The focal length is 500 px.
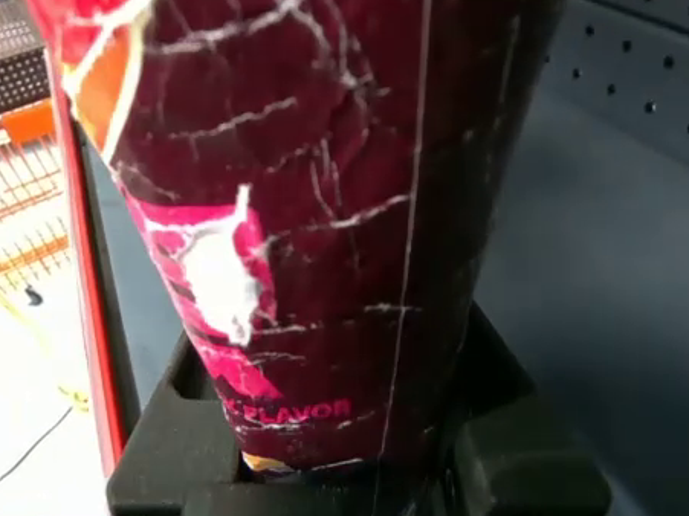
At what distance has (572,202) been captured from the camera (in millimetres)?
283

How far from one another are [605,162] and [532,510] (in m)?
0.27

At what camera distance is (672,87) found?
0.875 feet

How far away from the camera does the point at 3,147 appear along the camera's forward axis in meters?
0.67

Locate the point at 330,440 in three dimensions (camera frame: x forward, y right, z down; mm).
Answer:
(73, -2, 27)

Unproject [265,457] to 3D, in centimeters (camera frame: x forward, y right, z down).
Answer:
(7.5, -1.2, 3.1)

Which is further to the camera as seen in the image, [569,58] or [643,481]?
[569,58]

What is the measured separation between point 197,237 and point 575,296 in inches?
8.86

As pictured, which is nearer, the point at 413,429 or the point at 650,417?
the point at 413,429

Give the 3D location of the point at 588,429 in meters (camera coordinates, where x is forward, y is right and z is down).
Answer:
(0.195, 0.090, 0.064)

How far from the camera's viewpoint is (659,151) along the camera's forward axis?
0.937 ft

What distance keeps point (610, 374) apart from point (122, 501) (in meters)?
0.20

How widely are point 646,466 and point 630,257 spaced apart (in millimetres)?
105

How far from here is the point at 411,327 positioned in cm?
6.2

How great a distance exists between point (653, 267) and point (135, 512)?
25.3 cm

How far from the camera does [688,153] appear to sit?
27.2 cm

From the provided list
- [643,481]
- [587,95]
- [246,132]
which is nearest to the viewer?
[246,132]

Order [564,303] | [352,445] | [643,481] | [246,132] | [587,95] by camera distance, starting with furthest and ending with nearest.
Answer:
[587,95] > [564,303] > [643,481] > [352,445] > [246,132]

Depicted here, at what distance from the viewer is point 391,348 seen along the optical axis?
6.3 cm

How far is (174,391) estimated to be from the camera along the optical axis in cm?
8.7

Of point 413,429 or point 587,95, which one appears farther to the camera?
point 587,95

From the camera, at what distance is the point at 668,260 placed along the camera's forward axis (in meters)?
0.25

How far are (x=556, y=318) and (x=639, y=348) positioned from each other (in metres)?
0.03
